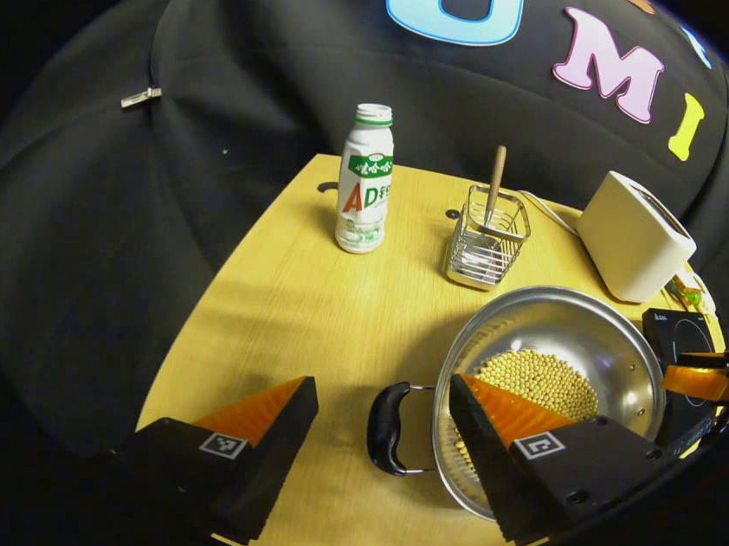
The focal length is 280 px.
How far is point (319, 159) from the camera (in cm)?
54.8
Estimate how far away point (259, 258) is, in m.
0.32
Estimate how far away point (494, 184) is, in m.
0.34
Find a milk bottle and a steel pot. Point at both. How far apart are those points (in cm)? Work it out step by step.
Milk bottle: at (364, 185), depth ≈ 28.1 cm
Steel pot: at (591, 328), depth ≈ 25.3 cm
Difference across the image ≈ 31.5 cm
Depth difference = 28.1 - 25.3 = 2.8 cm
Distance = √(difference across the image² + depth difference²) = √(31.5² + 2.8²) = 31.6 cm
